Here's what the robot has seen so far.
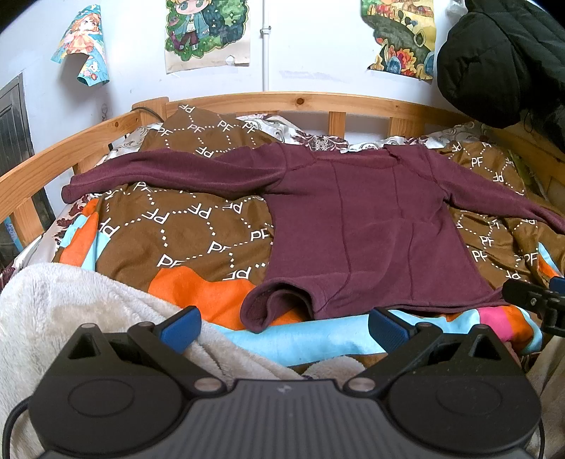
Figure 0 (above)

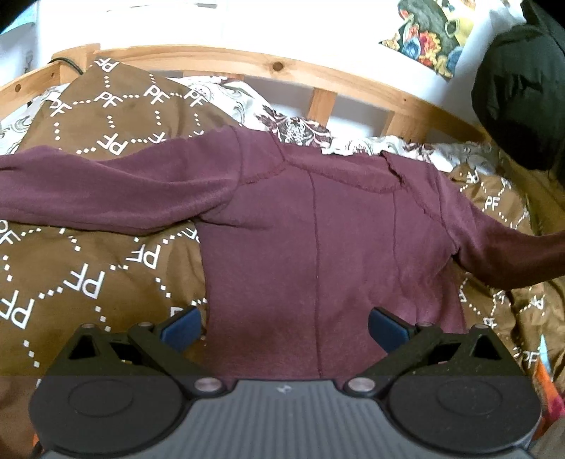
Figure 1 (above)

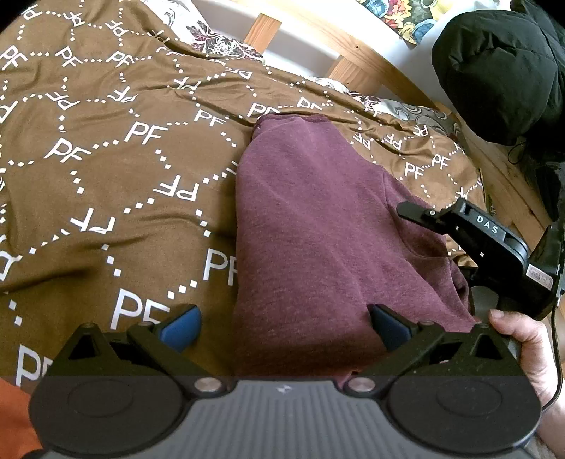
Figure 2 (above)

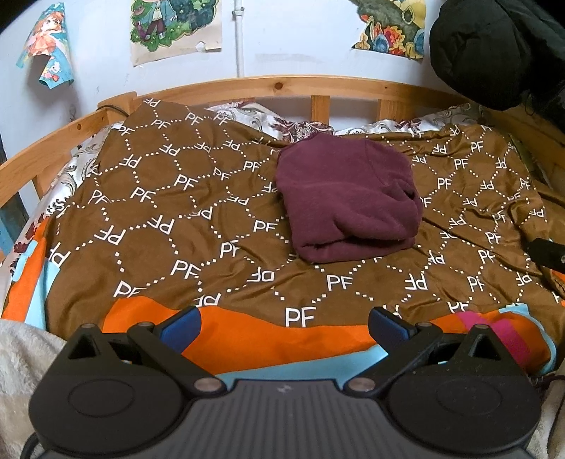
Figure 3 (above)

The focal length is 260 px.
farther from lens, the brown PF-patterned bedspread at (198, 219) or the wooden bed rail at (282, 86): wooden bed rail
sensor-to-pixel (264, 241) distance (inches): 14
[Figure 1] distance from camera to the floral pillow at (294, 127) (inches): 18
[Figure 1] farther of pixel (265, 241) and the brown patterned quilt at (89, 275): pixel (265, 241)
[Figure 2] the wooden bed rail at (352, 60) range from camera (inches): 17
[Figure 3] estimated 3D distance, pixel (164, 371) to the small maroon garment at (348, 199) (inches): 11
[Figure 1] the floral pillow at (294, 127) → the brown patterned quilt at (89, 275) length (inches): 17
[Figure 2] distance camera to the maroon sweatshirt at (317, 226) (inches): 7
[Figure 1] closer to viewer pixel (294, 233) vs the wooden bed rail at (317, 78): pixel (294, 233)
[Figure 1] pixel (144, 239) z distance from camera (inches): 10
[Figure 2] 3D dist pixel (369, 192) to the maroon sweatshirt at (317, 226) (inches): 4
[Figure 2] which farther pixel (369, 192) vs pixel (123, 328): pixel (369, 192)
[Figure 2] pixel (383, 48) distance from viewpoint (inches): 18
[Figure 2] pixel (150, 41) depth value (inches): 9
